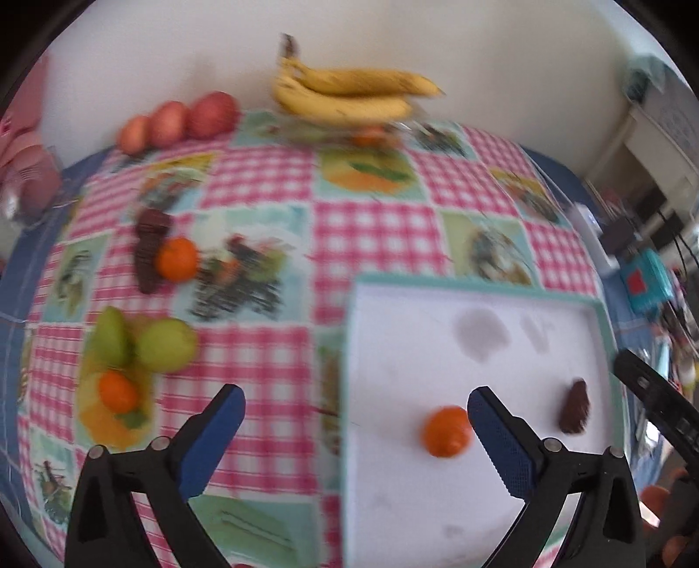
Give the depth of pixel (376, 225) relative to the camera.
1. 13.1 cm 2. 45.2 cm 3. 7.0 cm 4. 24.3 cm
4

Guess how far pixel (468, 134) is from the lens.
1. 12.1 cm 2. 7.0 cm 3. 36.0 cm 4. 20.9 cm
3

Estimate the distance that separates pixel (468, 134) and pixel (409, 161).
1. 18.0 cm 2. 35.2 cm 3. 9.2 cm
1

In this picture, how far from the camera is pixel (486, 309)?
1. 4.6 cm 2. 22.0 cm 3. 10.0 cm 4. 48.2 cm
2

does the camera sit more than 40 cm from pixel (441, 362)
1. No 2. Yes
1

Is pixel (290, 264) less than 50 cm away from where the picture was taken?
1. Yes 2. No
1

